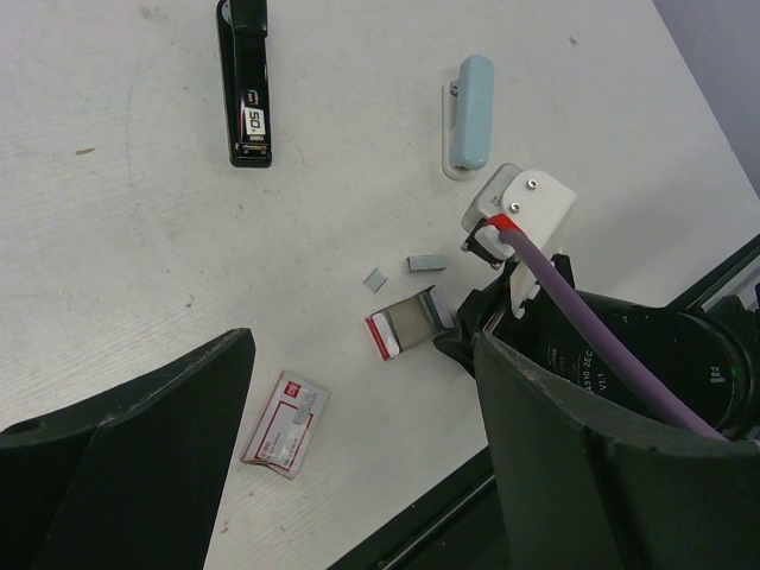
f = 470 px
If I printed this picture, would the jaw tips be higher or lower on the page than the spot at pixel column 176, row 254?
lower
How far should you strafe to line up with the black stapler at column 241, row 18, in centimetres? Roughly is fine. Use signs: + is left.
10
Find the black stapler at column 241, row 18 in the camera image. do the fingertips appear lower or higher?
lower
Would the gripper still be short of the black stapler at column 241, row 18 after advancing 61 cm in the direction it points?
no
